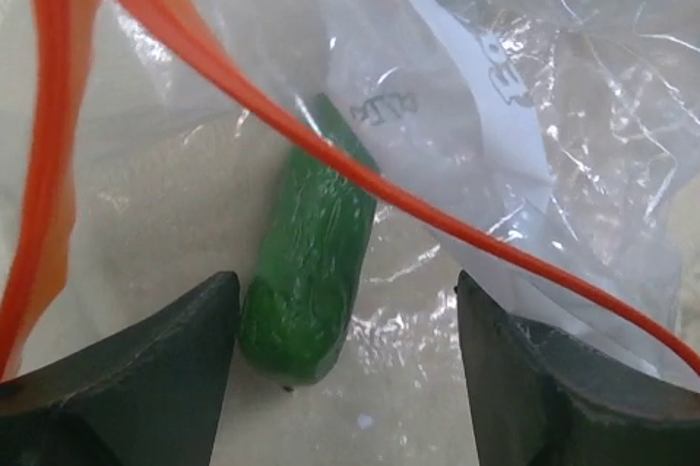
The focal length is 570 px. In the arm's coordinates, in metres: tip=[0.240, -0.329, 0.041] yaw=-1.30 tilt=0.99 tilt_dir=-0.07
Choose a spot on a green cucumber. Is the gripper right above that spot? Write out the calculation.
Green cucumber: pixel (310, 256)
Where the gripper would land: (342, 282)
Error right in the picture ≈ -0.009 m
Error up in the picture ≈ 0.007 m
Picture right, in the arm's axes = (cos(yaw), sin(yaw)) = (cos(-1.30), sin(-1.30)) = (0.267, -0.964)
Picture up, in the arm's axes = (-sin(yaw), cos(yaw)) = (0.964, 0.267)
Move = error right × picture right + error up × picture up = -0.009 × (0.267, -0.964) + 0.007 × (0.964, 0.267) = (0.004, 0.011) m
New position = tip + move = (0.240, -0.329) + (0.004, 0.011) = (0.244, -0.318) m
Distance to move = √(0.004² + 0.011²) = 0.012 m
Lined up (within 0.02 m)? 0.012 < 0.02, so yes
